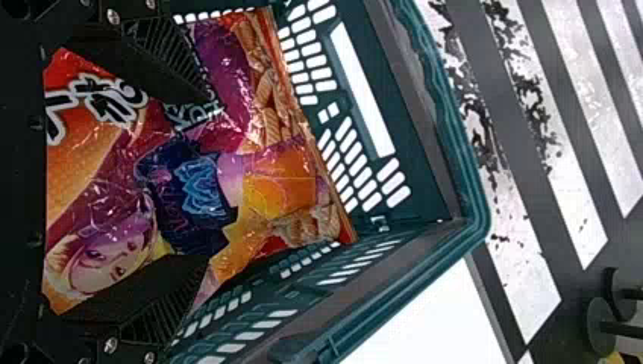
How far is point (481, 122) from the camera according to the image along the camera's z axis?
1.680 m

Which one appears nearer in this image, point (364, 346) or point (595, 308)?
point (364, 346)

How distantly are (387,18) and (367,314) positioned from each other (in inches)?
5.60

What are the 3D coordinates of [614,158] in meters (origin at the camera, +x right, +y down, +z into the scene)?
(2.151, -0.162, 2.390)

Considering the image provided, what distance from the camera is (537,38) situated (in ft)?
6.942

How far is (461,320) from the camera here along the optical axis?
1.197ft

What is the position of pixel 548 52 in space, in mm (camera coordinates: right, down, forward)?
(1503, -852, 2161)

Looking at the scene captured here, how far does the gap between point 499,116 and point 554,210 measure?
0.658 metres

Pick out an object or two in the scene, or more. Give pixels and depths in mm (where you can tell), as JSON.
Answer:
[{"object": "teal crate", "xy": [472, 190], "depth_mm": 173}, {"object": "shiny snack bag", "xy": [281, 190]}]

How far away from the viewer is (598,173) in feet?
7.280

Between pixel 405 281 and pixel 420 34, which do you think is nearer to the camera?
pixel 405 281

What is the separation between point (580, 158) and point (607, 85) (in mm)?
891

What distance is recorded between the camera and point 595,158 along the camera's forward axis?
2.241 m

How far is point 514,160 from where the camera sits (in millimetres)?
1773

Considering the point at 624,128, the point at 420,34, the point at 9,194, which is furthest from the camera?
the point at 624,128

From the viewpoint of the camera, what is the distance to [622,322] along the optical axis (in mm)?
1970

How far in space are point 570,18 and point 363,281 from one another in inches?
124.11

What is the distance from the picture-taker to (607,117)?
2438 mm
